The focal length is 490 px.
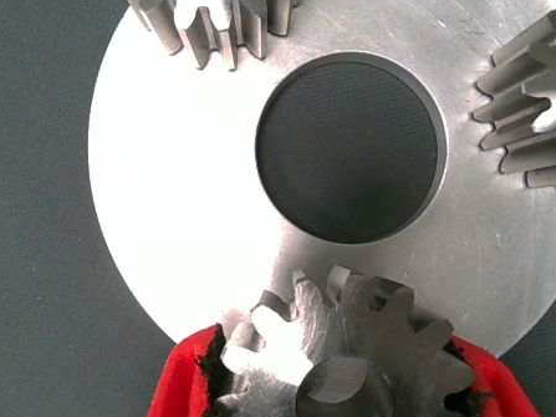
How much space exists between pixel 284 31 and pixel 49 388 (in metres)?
0.112

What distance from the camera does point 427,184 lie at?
0.132 meters

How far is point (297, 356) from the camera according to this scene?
0.241 feet

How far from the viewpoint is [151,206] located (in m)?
0.124

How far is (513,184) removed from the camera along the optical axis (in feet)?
0.416

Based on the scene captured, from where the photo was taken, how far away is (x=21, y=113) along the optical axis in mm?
130

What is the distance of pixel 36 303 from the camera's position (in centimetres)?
12.8

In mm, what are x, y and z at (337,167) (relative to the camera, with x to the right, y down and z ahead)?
(16, -11, 132)

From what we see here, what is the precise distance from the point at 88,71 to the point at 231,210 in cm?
5.3

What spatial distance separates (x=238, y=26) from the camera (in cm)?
11.1

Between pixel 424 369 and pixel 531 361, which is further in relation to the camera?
pixel 531 361

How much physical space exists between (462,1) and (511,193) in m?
0.052

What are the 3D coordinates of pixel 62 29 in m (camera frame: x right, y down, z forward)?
(-0.057, -0.047, 0.131)

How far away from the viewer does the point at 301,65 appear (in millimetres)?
127

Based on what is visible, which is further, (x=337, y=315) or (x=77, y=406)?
(x=77, y=406)

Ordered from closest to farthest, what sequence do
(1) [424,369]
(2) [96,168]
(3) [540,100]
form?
(1) [424,369]
(3) [540,100]
(2) [96,168]

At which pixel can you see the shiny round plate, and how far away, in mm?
(166,203), 124 mm

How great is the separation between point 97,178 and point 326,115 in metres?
0.062
